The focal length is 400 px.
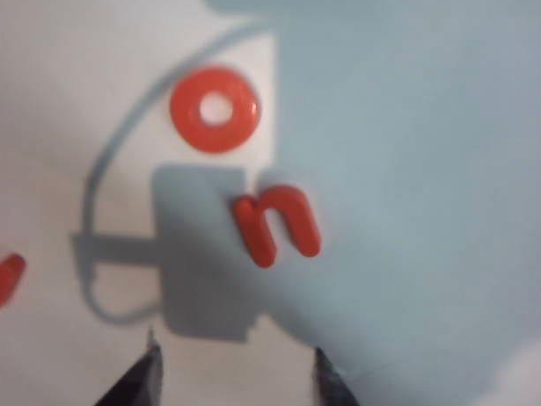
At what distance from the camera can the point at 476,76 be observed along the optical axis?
10.5 centimetres

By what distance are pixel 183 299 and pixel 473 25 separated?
120 mm

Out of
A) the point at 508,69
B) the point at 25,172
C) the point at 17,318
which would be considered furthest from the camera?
the point at 17,318

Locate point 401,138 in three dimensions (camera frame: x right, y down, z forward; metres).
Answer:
(0.037, -0.018, 0.112)

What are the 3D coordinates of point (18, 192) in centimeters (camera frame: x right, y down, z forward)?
(-8.4, -0.4, 13.4)

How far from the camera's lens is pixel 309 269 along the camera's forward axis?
13.0cm

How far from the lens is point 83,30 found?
0.372 ft

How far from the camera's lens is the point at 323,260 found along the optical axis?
0.420 ft

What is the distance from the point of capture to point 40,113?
0.123 metres

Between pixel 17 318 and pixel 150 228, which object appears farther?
pixel 17 318

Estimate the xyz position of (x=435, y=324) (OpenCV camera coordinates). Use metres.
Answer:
(0.054, 0.040, 0.131)

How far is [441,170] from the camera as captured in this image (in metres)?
0.114

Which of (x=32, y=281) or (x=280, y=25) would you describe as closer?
(x=280, y=25)

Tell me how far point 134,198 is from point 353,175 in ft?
0.228

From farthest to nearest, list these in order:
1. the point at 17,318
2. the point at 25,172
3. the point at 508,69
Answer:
the point at 17,318 > the point at 25,172 > the point at 508,69

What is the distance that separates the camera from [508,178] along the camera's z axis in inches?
4.41

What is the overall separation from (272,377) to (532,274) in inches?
3.66

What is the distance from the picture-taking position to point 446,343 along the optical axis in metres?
0.132

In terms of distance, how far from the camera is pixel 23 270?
14.5 centimetres

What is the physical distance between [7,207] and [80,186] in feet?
0.096

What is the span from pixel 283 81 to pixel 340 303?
0.241ft

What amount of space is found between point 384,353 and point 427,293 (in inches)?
1.07

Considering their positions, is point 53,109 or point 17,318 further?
point 17,318
